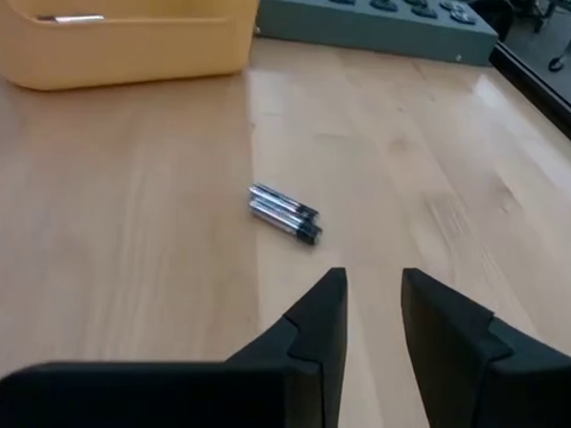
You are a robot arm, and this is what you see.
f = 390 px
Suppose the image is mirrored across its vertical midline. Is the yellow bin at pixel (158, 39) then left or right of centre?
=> Right
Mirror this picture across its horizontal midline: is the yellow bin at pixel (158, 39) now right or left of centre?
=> Left
